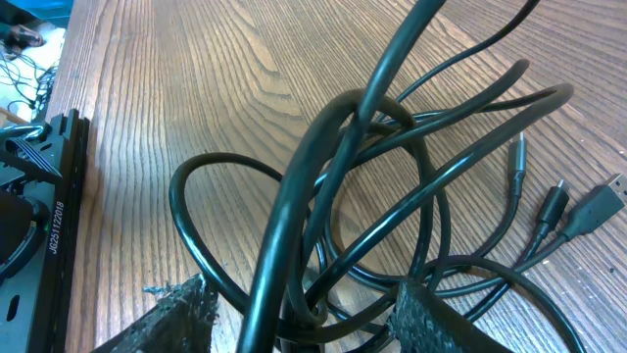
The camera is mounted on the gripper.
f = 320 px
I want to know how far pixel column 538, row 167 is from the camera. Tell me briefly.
Maybe 19.4 cm.
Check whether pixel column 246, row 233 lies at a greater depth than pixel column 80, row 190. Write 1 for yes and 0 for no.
0
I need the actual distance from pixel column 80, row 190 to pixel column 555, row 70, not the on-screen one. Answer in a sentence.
I get 39.8 cm.
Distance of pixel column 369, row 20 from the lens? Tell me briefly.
About 31.9 cm from the camera.
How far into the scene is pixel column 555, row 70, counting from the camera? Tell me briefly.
23.2 cm.
